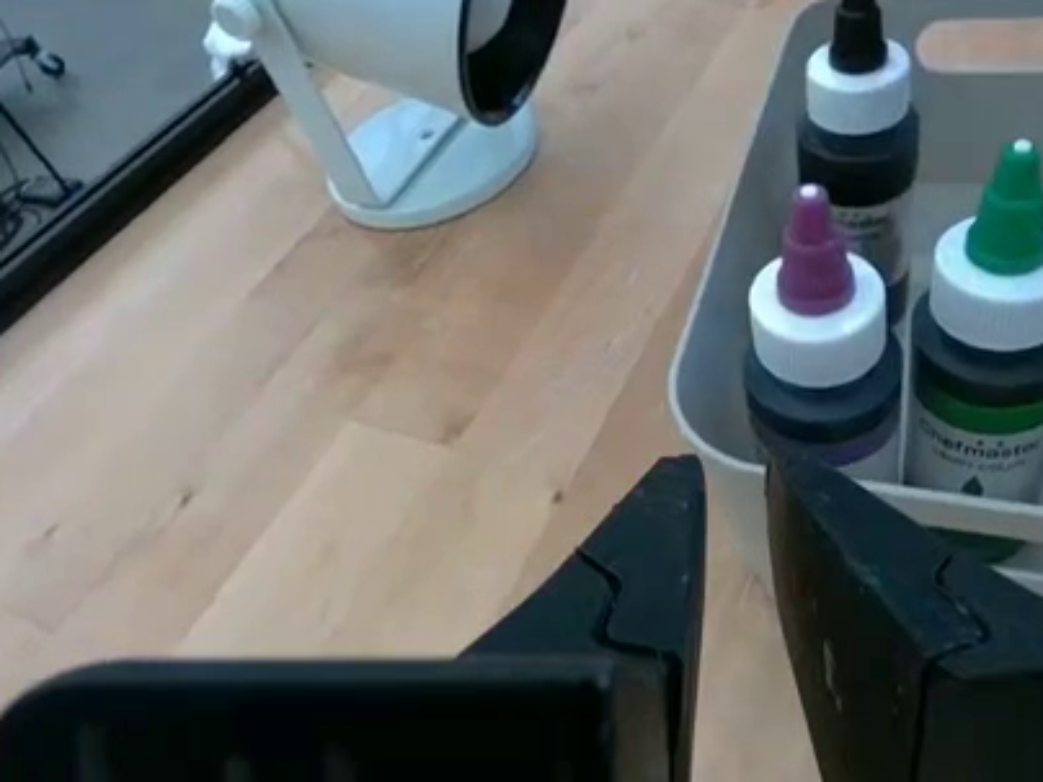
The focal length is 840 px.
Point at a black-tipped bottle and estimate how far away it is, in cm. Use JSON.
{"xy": [858, 127], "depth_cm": 22.8}
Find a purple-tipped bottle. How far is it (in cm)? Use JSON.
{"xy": [824, 360], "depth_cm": 16.5}
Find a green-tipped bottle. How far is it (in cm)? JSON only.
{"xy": [995, 321], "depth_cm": 16.3}
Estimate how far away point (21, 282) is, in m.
0.387
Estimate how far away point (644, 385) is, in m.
0.293
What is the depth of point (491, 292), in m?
0.340
